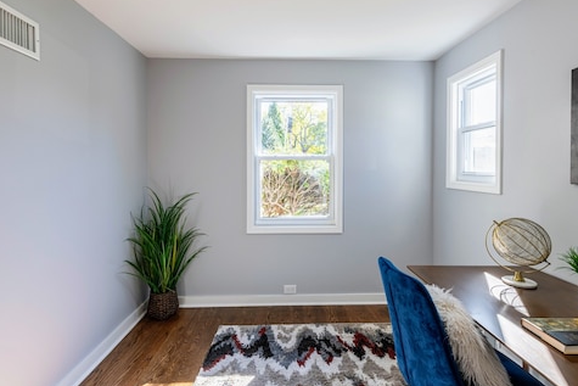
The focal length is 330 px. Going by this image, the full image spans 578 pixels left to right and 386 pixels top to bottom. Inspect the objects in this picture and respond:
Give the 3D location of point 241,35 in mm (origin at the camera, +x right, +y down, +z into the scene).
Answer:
(-390, -1308, 2631)

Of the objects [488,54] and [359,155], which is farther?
[359,155]

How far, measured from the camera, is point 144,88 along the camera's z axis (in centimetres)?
317

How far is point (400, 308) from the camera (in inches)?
52.9

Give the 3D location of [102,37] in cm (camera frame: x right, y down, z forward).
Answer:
(-141, -119, 243)

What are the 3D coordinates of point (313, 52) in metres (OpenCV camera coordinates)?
(0.23, -1.34, 3.00)

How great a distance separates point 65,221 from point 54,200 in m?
0.17

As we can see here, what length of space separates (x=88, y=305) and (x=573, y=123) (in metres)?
3.17

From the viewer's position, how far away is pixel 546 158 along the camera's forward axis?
1869 millimetres

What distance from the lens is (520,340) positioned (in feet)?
3.88

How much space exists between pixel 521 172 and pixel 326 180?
173cm

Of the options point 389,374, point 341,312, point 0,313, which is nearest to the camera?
point 0,313

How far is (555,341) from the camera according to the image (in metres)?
1.12

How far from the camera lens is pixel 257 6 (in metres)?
2.13

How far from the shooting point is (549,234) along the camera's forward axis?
6.13 ft

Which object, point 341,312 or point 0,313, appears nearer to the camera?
point 0,313

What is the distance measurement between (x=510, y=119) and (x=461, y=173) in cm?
81

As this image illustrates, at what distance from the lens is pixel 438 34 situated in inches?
101

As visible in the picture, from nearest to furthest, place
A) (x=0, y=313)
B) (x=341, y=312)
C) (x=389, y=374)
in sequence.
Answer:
(x=0, y=313)
(x=389, y=374)
(x=341, y=312)

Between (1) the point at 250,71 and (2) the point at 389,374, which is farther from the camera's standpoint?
(1) the point at 250,71

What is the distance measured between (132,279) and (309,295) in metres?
1.68

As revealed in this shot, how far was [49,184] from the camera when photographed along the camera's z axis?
1914mm

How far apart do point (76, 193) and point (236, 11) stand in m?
1.63
